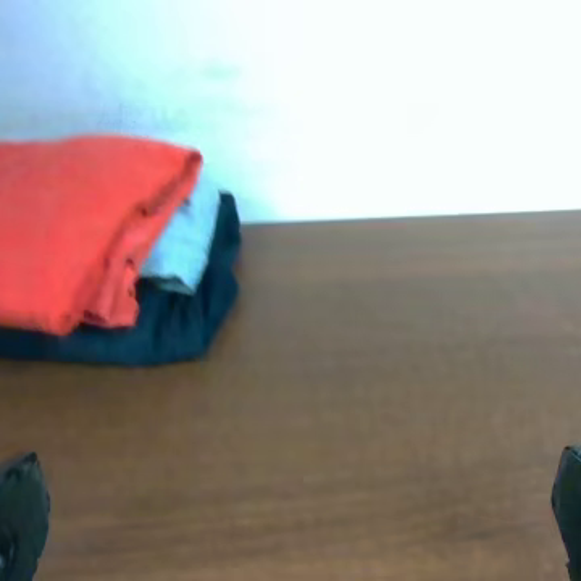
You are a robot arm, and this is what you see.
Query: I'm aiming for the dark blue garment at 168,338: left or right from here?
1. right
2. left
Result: 2.
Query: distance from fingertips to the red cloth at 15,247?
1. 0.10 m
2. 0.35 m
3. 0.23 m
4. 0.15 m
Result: 2.
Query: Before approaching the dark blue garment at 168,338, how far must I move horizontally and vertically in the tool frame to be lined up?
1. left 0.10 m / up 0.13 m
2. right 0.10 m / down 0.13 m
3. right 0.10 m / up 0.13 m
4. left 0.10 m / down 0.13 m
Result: 4.
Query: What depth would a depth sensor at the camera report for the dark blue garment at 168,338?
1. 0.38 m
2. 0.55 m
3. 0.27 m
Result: 1.
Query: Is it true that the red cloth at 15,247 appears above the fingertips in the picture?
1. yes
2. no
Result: 1.
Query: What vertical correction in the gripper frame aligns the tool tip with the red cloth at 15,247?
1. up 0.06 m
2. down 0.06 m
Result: 2.
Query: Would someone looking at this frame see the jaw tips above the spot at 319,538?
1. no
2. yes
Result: 2.
